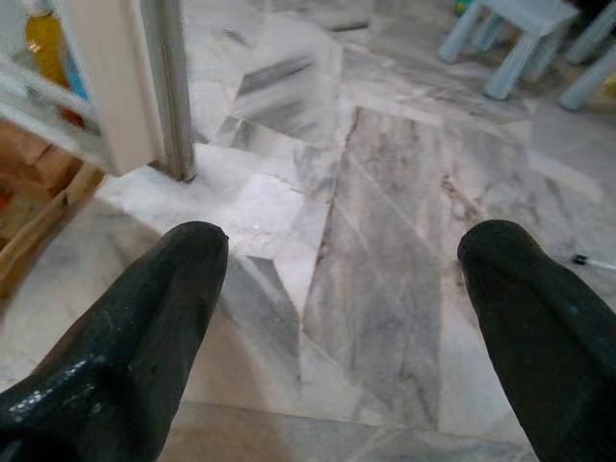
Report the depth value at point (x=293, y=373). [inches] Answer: 30.3 in
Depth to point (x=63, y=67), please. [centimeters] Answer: 48.7 cm
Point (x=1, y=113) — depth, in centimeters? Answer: 58.4 cm
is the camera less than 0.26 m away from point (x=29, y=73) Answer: Nope
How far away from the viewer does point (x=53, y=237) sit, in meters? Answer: 0.824 m
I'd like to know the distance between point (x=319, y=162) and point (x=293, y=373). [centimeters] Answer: 57.6 cm
